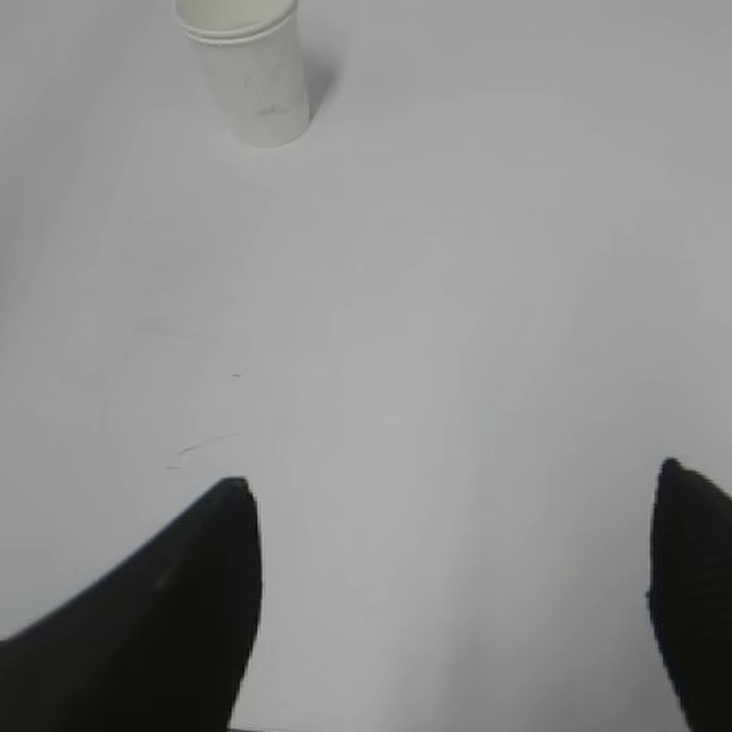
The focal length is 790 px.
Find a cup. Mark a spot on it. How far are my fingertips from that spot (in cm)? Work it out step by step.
Where the fingertips would meet: at (454, 522), depth ≈ 12.1 cm
Cup: at (245, 41), depth ≈ 44.4 cm
Ahead = object depth - fingertip depth = 44.4 - 12.1 = 32.3 cm
Right of the fingertips ≈ -12.0 cm
Down from the fingertips ≈ -20.2 cm
Total distance = sqrt(ahead^2 + right^2 + down^2) = sqrt(32.3^2 + (-12.0)^2 + (-20.2)^2) = 39.9 cm
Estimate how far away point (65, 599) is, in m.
0.344
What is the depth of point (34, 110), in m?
0.544
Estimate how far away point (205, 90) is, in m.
0.550
